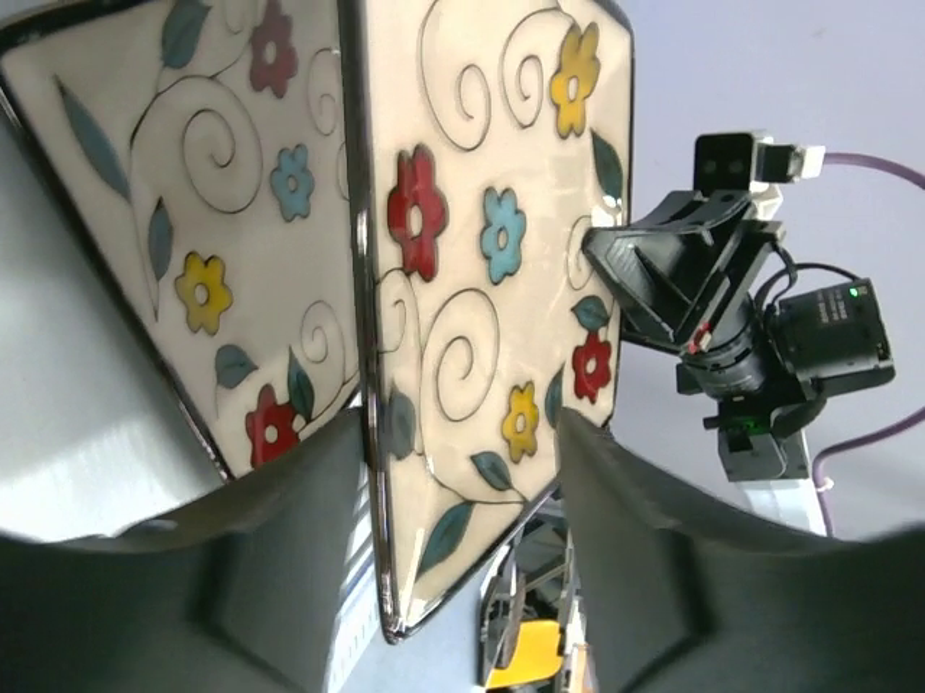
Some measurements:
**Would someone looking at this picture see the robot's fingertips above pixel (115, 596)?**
yes

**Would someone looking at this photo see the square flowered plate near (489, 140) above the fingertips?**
yes

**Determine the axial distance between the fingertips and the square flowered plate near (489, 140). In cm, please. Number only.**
9.5

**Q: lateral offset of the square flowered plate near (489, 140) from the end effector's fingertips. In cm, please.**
0.9 right

